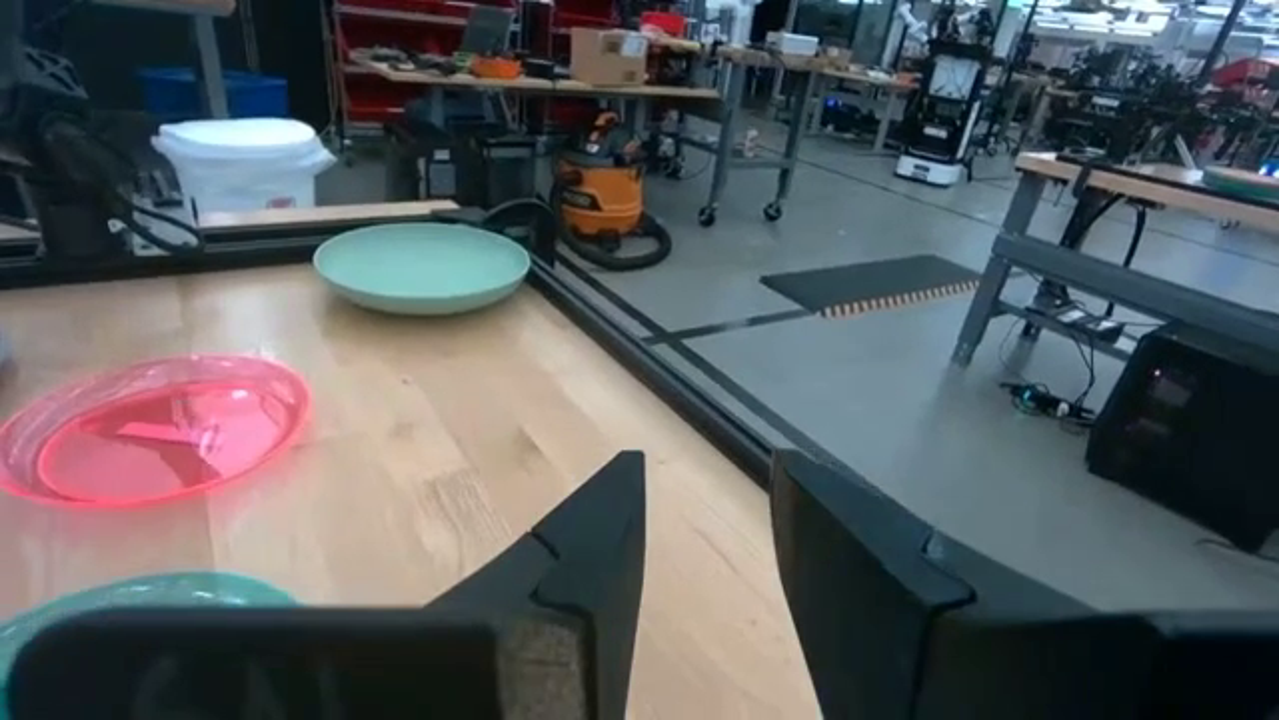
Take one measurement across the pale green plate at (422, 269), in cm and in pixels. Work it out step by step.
Real span ≈ 19.0 cm
Opposite edges: (314, 269), (528, 269)
Span in pixels = 528 − 314 = 214 px
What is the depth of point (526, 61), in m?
3.215
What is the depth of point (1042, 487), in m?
1.985
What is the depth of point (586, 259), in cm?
314.8
